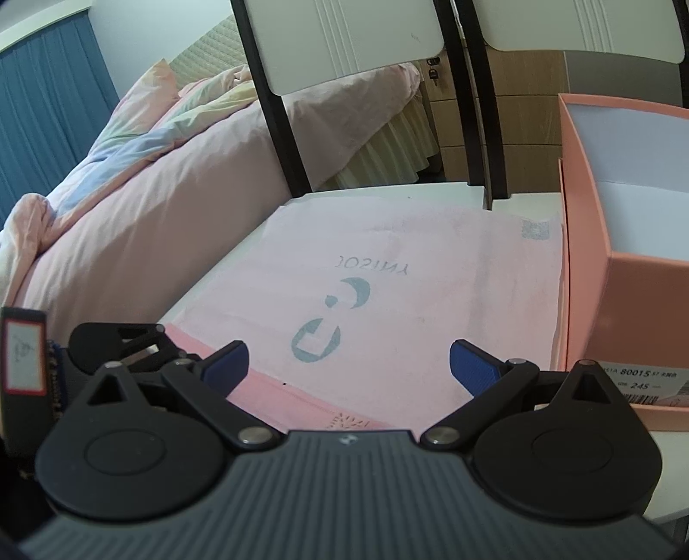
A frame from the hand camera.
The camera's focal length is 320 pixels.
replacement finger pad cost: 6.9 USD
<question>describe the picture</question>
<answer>A dark gripper faces white chairs holding a flat pale pink bag and an open orange box, with a pastel-covered bed and a blue curtain behind them.</answer>
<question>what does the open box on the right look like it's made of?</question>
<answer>It looks like it's made of cardboard.</answer>
<question>Who is nearer to the camera, the point at (82, 187) or the shopping bag at (388, 279)? Reply in plain English.</question>
<answer>Closer: the shopping bag at (388, 279)</answer>
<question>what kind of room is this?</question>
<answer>It looks like a bedroom, with a bed and a curtain in the background.</answer>
<question>So is the point at (608, 152) further from the camera than 6in, would you say? True or false?</question>
<answer>True</answer>
<question>What's the z-distance of the point at (232, 52) from the camera? Reply in plain English.</question>
<answer>About 50.8in from the camera.</answer>
<question>Between the point at (300, 303) and the chair seat at (383, 196), which is nearer the lens? Reply in plain English.</question>
<answer>The point at (300, 303) sits closer.</answer>
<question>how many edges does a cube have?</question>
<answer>12 edges</answer>
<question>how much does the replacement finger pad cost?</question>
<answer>The replacement finger pad costs 6.9 USD.</answer>
